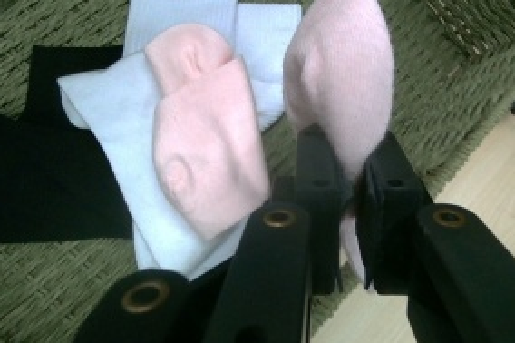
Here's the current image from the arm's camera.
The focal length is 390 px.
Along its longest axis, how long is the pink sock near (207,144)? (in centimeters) 12.0 cm
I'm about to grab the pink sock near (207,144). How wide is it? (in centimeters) 5.7 cm
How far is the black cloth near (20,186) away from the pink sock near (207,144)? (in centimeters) 11.3 cm
